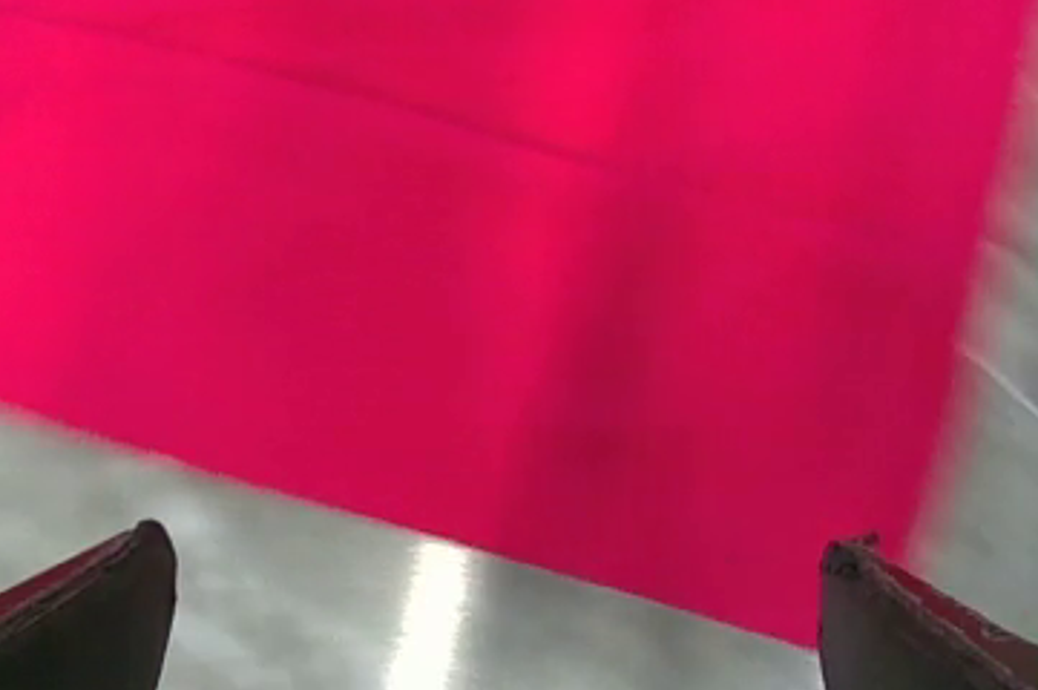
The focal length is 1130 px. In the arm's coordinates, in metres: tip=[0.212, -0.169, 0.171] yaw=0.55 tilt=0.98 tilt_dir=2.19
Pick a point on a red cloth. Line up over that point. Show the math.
Red cloth: at (472, 150)
Spot straight below the gripper: (577, 552)
Error right in the image ≈ -0.029 m
Error up in the image ≈ 0.109 m
Image right, in the arm's axes = (cos(yaw), sin(yaw)) = (cos(0.55), sin(0.55)) = (0.853, 0.523)
Image up, in the arm's axes = (-sin(yaw), cos(yaw)) = (-0.523, 0.853)
Move = error right · image right + error up · image up = -0.029 · (0.853, 0.523) + 0.109 · (-0.523, 0.853) = (-0.082, 0.078) m
Goal = tip + move = (0.212, -0.169) + (-0.082, 0.078) = (0.130, -0.091) m
Length of the move = √((-0.082)² + 0.078²) = 0.113 m
Lined up to begin with (within 0.02 m)? 0.113 ≥ 0.02, so no
